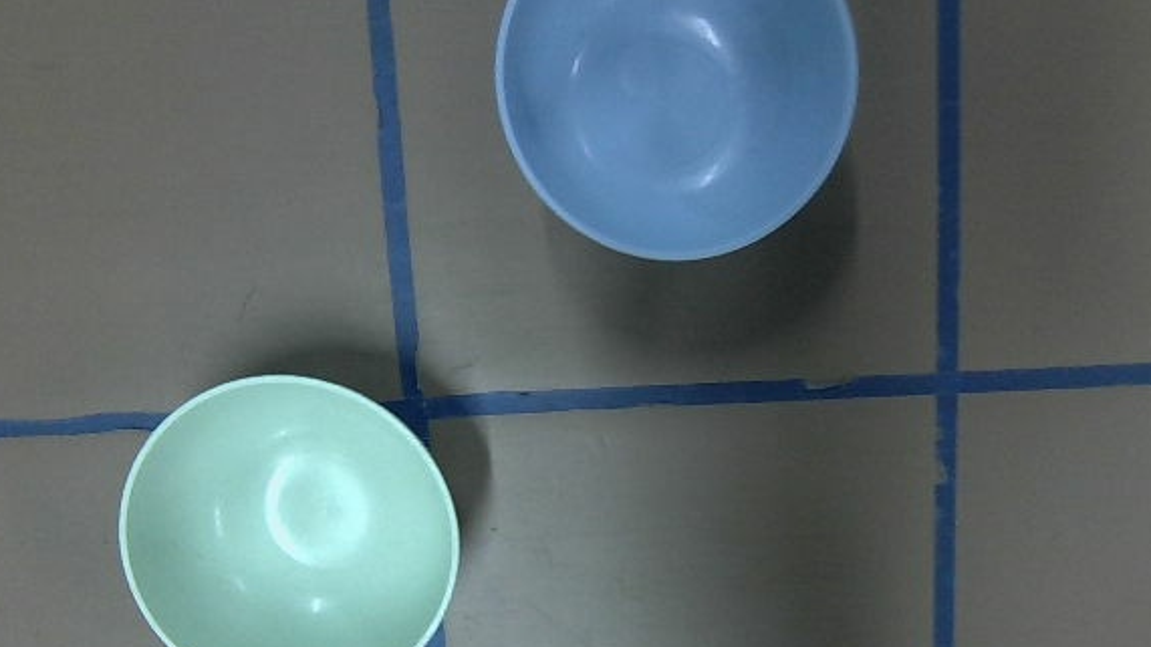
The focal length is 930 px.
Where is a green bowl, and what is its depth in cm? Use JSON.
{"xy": [291, 527], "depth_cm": 42.4}
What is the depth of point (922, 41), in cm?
40.0
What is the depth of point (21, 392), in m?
0.421
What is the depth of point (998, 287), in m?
0.418
